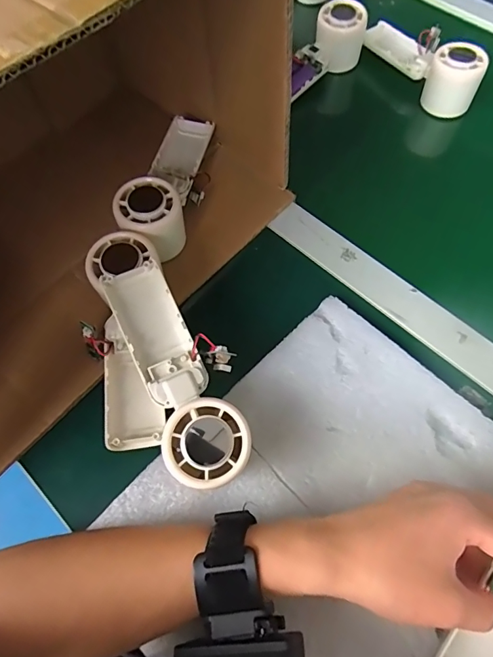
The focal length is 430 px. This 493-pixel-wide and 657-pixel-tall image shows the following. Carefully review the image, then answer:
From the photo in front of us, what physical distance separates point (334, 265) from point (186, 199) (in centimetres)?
15.4

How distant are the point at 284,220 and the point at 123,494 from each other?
286 millimetres

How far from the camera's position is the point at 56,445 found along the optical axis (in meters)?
0.34

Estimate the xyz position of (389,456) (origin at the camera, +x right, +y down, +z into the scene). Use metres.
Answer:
(0.106, 0.095, 0.321)

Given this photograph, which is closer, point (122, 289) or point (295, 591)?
point (295, 591)

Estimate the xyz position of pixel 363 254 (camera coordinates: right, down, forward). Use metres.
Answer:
(0.112, -0.071, 0.412)

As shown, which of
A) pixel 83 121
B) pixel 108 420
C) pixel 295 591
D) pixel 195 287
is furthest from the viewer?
pixel 83 121

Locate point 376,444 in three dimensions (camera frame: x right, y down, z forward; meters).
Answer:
(0.098, 0.087, 0.324)

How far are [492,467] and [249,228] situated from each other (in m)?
0.29

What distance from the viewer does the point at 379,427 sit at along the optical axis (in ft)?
1.08

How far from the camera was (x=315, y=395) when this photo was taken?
0.34 m

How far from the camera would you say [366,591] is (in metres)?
0.22

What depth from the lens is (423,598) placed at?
22.4 centimetres

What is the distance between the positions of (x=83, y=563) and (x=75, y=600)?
0.02 m

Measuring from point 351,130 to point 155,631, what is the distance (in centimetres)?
58.3

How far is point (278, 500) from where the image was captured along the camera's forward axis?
304mm

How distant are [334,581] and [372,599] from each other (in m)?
0.02

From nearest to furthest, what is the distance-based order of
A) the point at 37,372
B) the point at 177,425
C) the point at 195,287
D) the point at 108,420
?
1. the point at 177,425
2. the point at 108,420
3. the point at 37,372
4. the point at 195,287

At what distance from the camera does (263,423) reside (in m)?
0.33

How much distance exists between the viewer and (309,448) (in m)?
0.32

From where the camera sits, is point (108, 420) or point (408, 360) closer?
point (108, 420)

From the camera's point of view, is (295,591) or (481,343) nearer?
(295,591)

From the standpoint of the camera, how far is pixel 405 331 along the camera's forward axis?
14.63 inches
